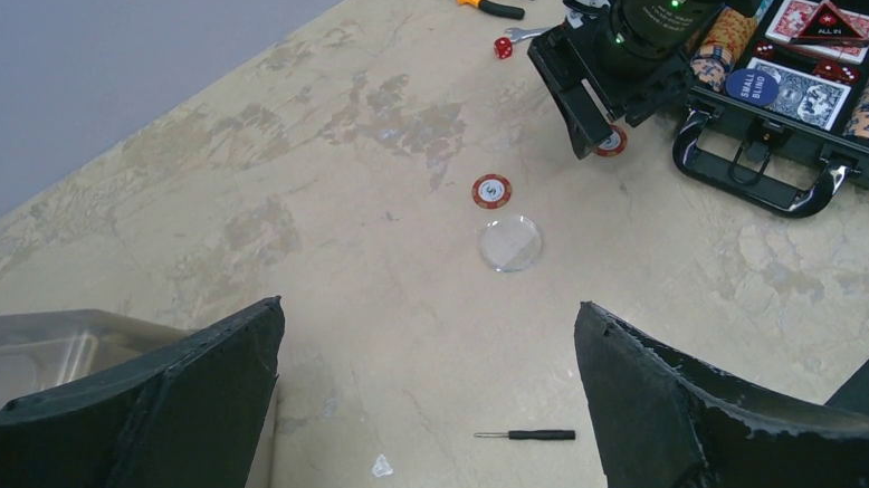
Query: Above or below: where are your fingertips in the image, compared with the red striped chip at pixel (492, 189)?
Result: Below.
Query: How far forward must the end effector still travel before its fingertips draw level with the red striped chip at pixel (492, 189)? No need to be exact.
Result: 28 cm.
